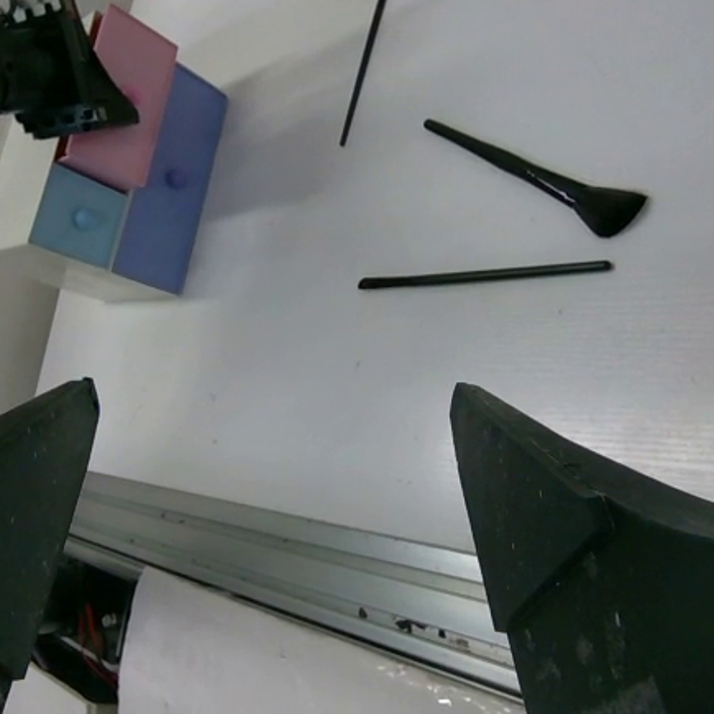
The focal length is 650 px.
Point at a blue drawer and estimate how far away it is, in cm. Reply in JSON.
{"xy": [81, 212], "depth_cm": 57.5}
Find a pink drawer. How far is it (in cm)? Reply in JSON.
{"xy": [137, 56], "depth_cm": 53.3}
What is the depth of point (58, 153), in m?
0.557
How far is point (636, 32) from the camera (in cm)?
37.0
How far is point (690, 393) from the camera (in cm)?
30.1
